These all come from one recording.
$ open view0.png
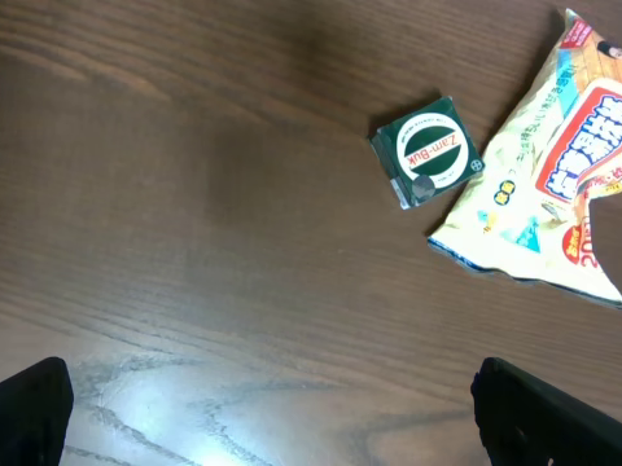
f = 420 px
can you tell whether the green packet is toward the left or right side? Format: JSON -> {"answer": "right"}
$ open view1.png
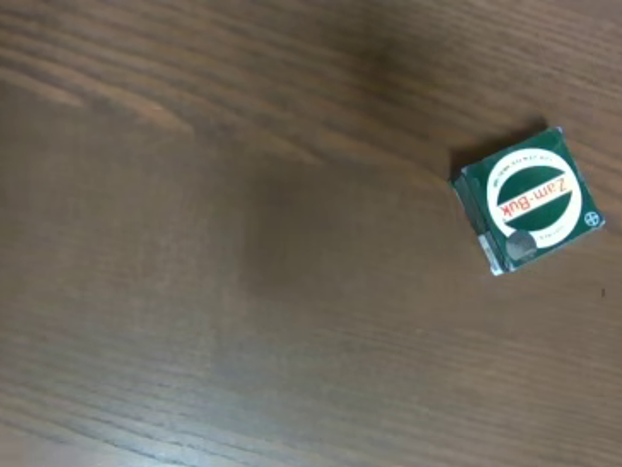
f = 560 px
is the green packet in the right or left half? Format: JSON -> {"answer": "right"}
